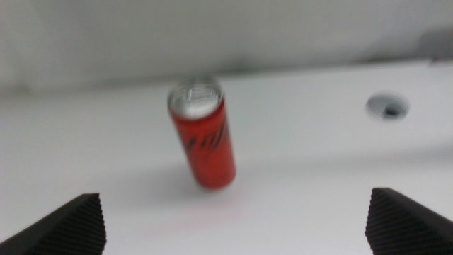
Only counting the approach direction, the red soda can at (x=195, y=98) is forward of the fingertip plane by 193 millimetres.
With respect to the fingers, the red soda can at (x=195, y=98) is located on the left.
